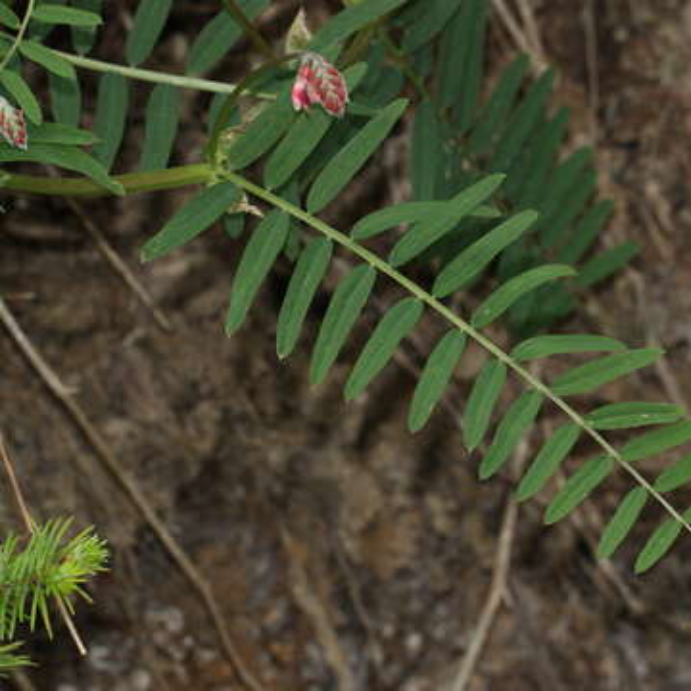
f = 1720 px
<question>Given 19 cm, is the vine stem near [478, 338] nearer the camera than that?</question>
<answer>no</answer>
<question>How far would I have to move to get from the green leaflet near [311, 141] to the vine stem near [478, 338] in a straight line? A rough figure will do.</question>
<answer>5 cm</answer>
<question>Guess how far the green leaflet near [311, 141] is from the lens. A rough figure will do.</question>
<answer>36 cm</answer>
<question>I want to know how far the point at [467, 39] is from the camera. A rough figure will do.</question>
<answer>43 cm</answer>
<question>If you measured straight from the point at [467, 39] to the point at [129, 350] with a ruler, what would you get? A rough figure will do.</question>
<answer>12 cm</answer>
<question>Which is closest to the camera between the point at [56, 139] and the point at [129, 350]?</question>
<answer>the point at [56, 139]</answer>
